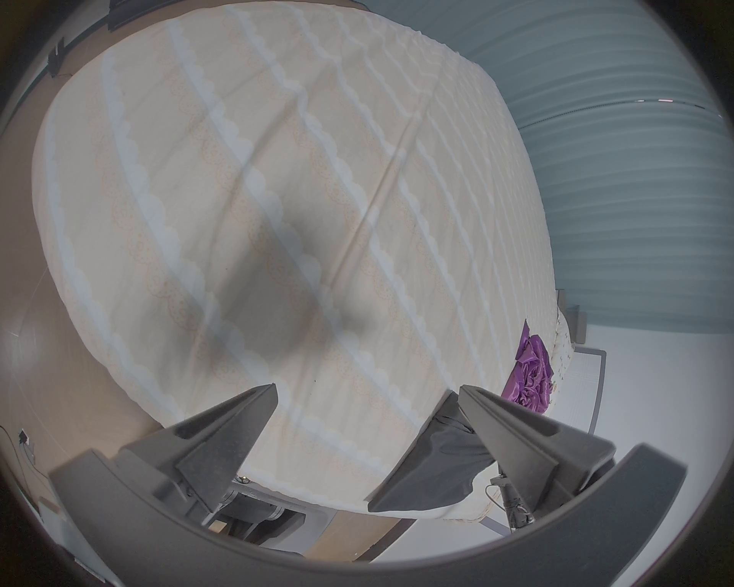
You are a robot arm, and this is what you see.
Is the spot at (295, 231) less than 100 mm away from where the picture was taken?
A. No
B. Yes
A
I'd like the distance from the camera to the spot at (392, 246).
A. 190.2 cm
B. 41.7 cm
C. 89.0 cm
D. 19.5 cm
D
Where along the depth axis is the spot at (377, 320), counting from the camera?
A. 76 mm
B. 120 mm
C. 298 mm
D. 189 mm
D
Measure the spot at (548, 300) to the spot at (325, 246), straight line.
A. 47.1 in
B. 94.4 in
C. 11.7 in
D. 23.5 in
A
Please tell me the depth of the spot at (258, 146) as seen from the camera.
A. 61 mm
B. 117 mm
B
